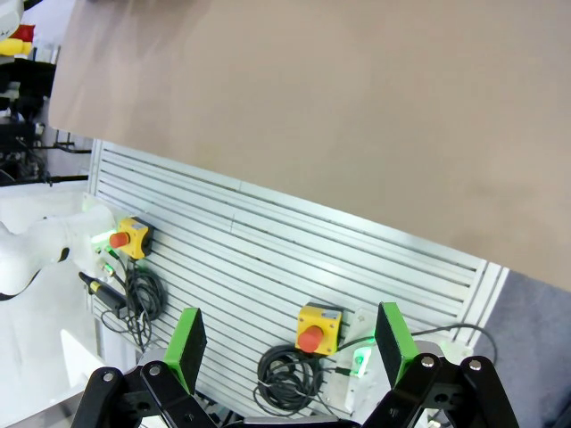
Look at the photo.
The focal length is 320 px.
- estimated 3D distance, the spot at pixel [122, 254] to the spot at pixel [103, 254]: 5.5 centimeters.
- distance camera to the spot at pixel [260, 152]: 46.6 centimeters.
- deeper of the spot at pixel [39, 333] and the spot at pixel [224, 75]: The spot at pixel [39, 333].
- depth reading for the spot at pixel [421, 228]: 39.9 centimeters.
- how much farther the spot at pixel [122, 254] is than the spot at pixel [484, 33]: 46.0 centimeters.
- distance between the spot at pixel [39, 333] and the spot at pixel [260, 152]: 208.6 centimeters.
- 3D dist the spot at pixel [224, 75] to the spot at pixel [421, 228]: 37.0 centimeters.
